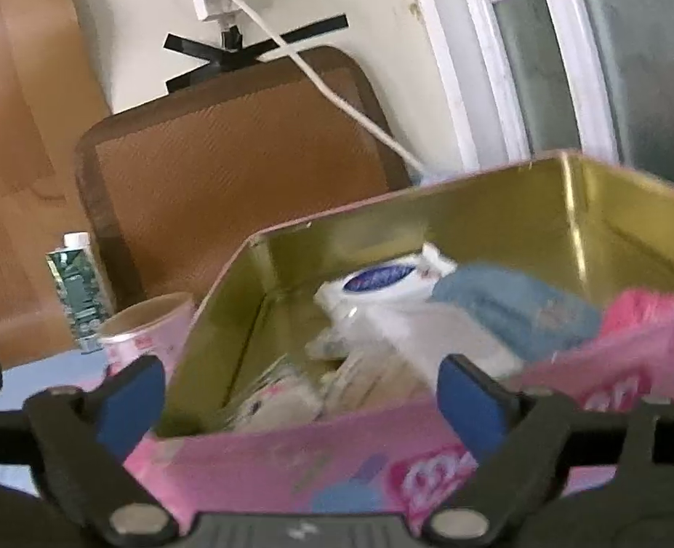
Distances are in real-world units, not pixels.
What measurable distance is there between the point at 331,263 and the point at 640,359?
332 mm

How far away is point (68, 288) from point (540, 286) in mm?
465

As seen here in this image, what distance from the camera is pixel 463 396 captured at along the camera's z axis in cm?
11.7

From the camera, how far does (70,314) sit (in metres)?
0.536

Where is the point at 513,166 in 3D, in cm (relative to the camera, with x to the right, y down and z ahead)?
(15.4, -9.1, 44.7)

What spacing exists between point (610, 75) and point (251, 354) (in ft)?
1.208

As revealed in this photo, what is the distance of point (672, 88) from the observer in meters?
0.336

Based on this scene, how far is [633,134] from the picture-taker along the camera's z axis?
0.401 m

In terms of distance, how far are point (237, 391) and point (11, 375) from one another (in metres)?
0.349

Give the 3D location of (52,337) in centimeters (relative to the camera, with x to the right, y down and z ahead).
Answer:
(-34.1, 8.1, 59.0)

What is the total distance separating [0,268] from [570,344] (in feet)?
2.006

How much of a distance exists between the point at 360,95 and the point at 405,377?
0.457 m

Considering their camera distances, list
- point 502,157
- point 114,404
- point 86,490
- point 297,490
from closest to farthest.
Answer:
point 86,490 < point 114,404 < point 297,490 < point 502,157

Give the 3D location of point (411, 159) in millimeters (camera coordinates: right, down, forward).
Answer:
(91, -139, 649)

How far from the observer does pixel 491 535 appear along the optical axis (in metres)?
0.057

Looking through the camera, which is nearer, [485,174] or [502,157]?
[485,174]

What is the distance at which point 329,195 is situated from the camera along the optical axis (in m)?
0.619

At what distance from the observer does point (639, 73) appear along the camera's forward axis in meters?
0.364

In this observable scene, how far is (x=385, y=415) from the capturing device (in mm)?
181

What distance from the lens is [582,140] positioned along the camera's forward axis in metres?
0.443

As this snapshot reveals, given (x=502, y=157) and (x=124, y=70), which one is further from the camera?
(x=502, y=157)

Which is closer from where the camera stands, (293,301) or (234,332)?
(234,332)

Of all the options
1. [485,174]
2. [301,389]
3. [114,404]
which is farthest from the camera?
[485,174]
